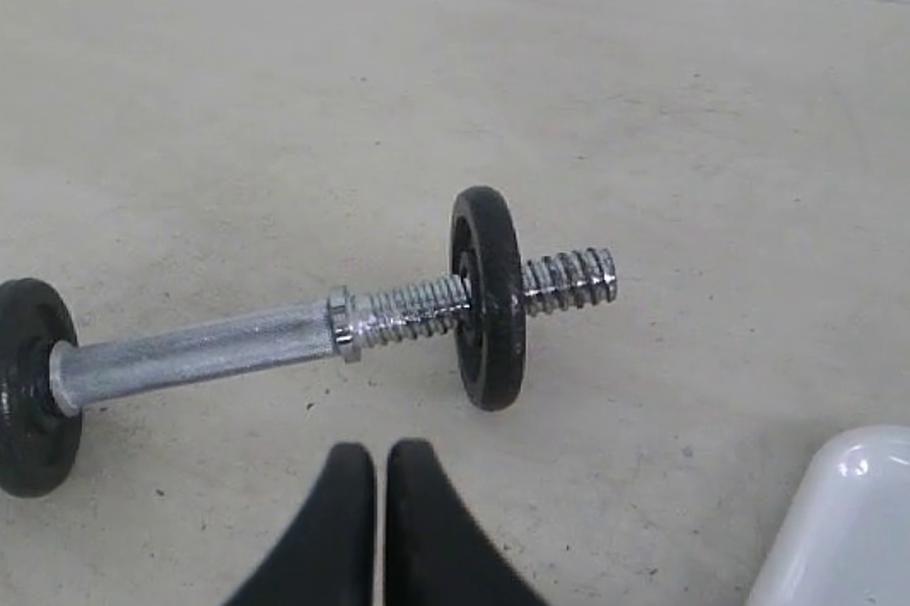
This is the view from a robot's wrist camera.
1. If this image were split down the middle into two tiles, which tile would hold the dumbbell bar located at column 24, row 386, left or right?
left
2. Should the camera swing right or left to carry the dumbbell bar located at column 24, row 386 away from the centre of the view?
right
